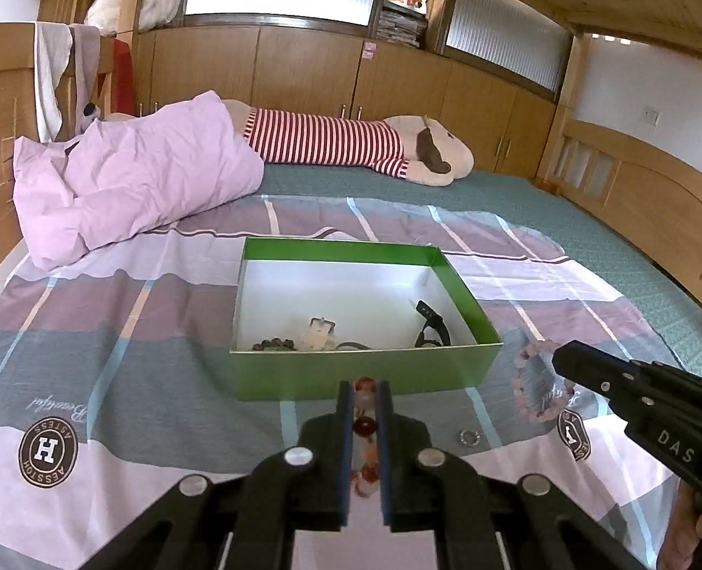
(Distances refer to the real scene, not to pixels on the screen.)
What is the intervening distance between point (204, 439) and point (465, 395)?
0.912 ft

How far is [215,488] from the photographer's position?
6.3 centimetres

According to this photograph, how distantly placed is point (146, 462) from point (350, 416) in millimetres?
249

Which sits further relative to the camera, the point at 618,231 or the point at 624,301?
the point at 618,231

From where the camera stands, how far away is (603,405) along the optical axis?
1.090 feet

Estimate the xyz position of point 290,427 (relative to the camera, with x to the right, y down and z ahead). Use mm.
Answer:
(-57, 132, 294)

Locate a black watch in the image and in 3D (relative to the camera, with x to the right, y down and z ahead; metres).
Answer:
[430, 327], at (0.105, 0.056, 0.439)

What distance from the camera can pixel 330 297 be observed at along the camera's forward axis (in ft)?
1.51

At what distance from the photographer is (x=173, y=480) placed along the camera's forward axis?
221 mm

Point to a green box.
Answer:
(362, 376)

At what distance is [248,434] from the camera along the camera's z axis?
0.911 ft

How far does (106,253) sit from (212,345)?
0.995 ft

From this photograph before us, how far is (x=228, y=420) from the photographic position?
0.29 m

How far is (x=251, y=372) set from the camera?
0.931ft

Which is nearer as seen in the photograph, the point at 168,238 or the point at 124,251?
the point at 124,251

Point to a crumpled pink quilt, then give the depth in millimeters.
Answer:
(140, 185), 503 millimeters

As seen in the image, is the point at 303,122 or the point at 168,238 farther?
the point at 303,122

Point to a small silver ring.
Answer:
(470, 436)

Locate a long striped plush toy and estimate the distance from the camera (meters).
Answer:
(362,141), 1.023 meters

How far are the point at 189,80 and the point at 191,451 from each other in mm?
1185

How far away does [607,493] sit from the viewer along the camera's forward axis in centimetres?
24.1

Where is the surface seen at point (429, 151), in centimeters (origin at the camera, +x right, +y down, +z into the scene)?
(24.8, -43.4, 102.0)
